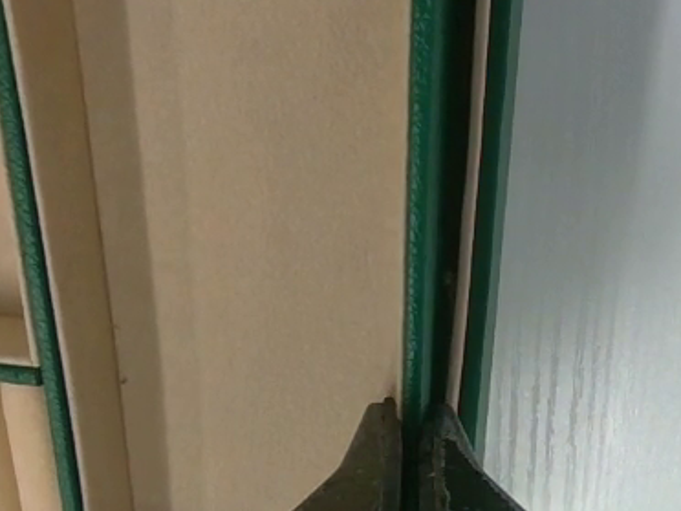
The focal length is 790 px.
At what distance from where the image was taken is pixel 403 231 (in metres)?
0.120

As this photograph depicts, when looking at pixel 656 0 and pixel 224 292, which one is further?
pixel 656 0

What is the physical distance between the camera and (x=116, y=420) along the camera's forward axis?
0.492 ft

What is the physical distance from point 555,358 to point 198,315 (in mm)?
103

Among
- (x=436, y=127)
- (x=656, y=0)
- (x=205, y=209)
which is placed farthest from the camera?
(x=656, y=0)

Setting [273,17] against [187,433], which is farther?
[187,433]

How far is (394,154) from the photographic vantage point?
129mm

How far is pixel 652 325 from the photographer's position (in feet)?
0.639

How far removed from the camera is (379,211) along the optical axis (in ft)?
0.432

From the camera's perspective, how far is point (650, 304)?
193 mm

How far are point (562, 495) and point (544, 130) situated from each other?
0.101 metres

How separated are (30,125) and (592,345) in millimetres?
140

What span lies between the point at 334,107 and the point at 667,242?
0.103 meters

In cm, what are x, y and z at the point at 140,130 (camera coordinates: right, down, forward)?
(-3.3, -2.0, 13.7)

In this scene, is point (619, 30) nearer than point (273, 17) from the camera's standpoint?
No

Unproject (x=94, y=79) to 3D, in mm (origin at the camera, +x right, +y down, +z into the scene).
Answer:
(-40, -28, 137)

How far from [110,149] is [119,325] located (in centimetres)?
3.1

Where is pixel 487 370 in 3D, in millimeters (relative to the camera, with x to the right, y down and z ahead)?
(40, 31, 209)

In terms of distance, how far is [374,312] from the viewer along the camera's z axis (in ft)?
0.447

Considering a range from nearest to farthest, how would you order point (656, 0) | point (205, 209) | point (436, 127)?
point (436, 127), point (205, 209), point (656, 0)

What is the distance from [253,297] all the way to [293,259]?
0.41 inches

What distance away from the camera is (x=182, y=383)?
147mm

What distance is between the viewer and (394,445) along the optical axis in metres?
0.116
